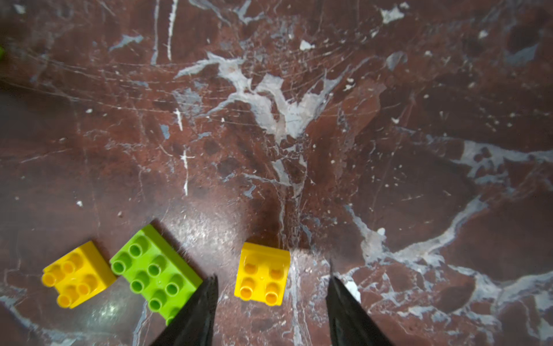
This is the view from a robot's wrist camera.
Q: Approach-axis distance from fingertips to the yellow square at (263, 267), please. Tell me briefly.
A: 2.2 cm in the pointing direction.
Q: Relative to the gripper, is the green brick at (147, 261) on the left? Write 1 for yes and 0 for no.
A: 1
Q: What's the forward offset of the green brick at (147, 261) from the fingertips along the tool axis? Tell me briefly.
A: Roughly 2.6 cm ahead of the tips.
Q: L/R offset to the yellow square at (263, 267) from the tips? Tell me briefly.
A: 0.5 cm left.
